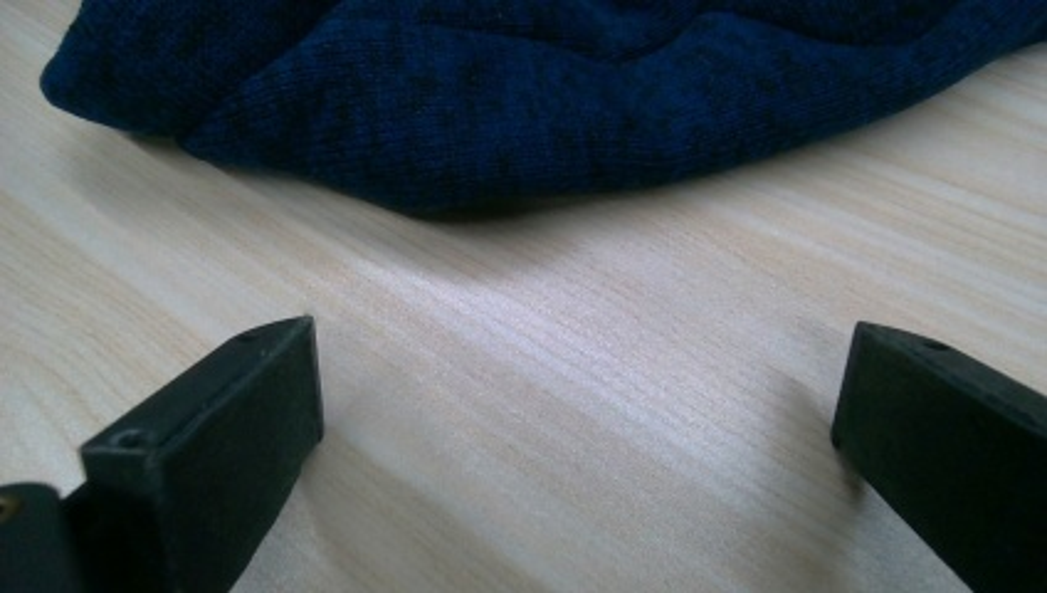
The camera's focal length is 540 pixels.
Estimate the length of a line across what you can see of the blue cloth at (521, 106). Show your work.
Actual size ~ 19.5 cm
Edge pixels: (58, 106), (909, 106)
Size in pixels = 909 - 58 = 851 px
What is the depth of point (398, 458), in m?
0.098
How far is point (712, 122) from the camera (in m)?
0.117
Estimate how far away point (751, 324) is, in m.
0.110
